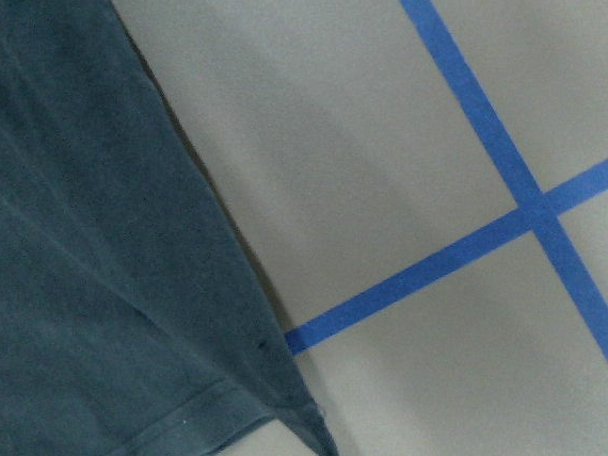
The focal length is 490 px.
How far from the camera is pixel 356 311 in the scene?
0.201 m

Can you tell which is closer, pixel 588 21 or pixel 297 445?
pixel 588 21

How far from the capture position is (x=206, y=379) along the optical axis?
20.7 cm

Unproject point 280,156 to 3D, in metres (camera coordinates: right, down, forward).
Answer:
(-0.010, -0.029, 0.200)

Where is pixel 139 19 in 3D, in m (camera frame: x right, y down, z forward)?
(-0.069, -0.087, 0.204)

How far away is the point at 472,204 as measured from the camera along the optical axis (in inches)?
7.57

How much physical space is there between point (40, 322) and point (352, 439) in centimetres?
14.1

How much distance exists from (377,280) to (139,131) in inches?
4.44

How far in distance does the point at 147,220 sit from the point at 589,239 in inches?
6.68

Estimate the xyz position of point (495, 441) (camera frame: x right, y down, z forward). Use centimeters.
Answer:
(7.6, 8.5, 19.8)

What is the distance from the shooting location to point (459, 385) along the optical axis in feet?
0.650

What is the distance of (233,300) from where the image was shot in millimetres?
191

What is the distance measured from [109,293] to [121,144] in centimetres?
6.2

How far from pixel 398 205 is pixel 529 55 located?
74 millimetres

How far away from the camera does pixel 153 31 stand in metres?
0.203

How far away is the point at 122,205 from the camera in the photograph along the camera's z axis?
0.195 metres

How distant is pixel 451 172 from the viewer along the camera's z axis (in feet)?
0.631

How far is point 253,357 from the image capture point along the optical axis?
0.189 meters

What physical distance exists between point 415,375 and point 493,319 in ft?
0.125
